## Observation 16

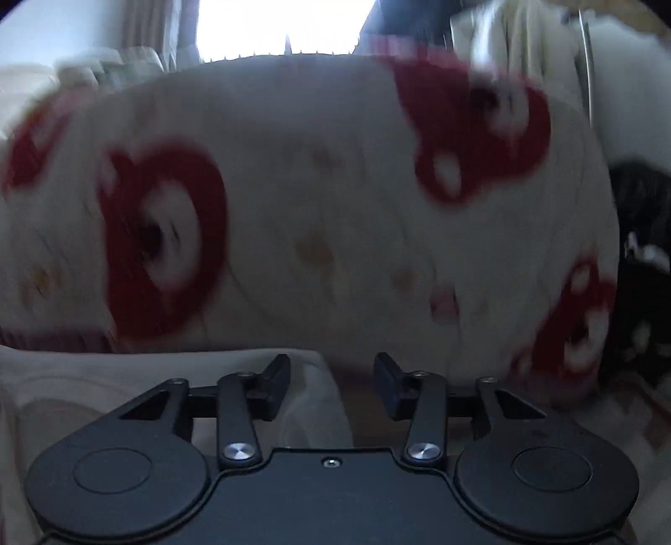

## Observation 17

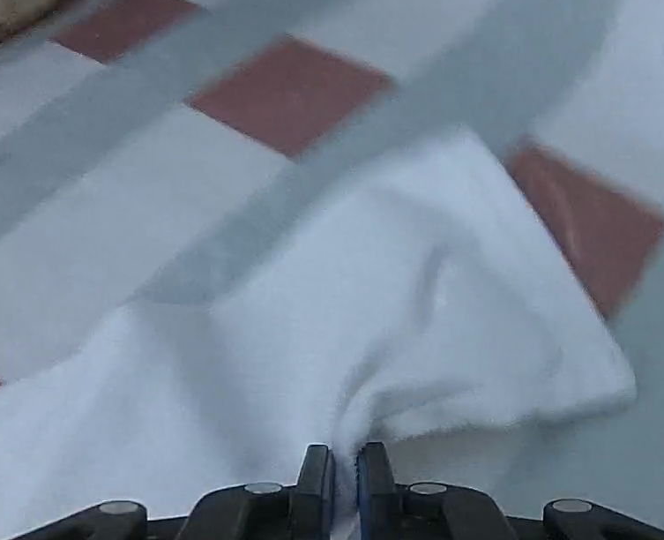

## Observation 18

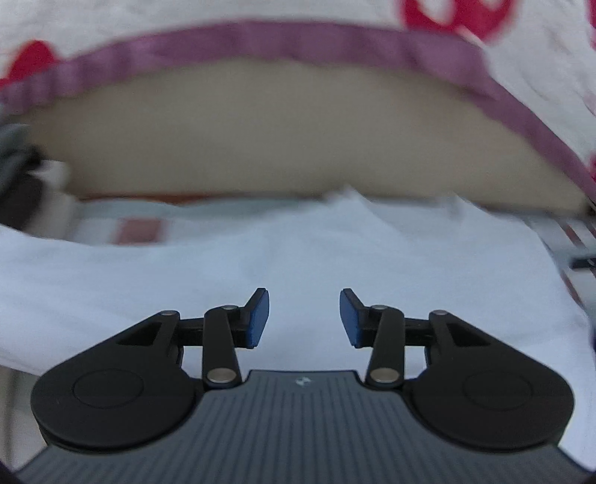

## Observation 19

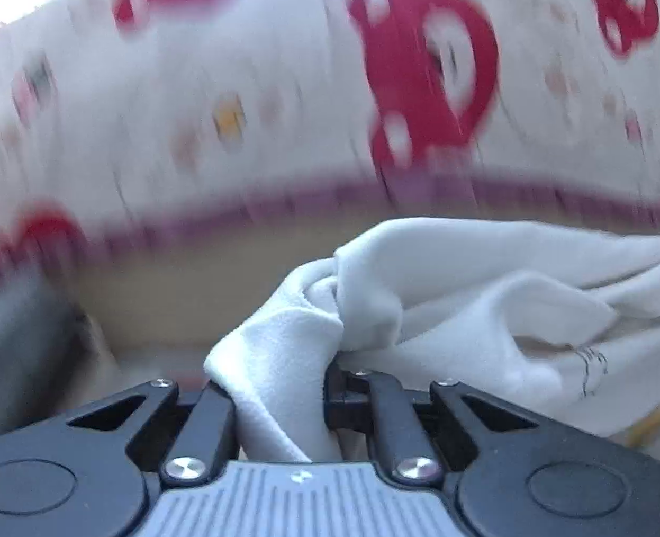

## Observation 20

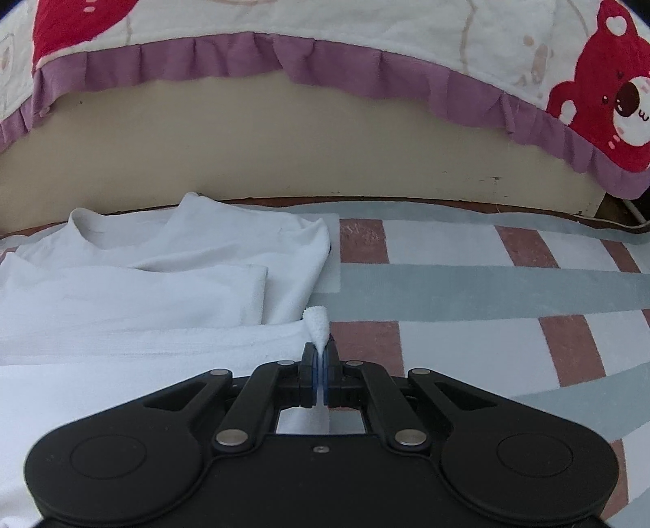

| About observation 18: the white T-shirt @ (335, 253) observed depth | 33.7 cm |
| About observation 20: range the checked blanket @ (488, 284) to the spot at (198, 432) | 27.2 cm |
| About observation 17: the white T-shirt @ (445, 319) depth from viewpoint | 17.7 cm |
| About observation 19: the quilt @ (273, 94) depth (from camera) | 42.2 cm |
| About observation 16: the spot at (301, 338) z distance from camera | 36.0 cm |
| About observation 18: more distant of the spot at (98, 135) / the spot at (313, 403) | the spot at (98, 135) |
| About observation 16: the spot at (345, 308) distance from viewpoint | 34.5 cm |
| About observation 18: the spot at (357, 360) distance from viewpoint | 23.7 cm |
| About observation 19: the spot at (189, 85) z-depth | 41.5 cm |
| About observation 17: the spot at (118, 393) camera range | 16.5 cm |
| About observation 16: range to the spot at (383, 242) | 32.0 cm |
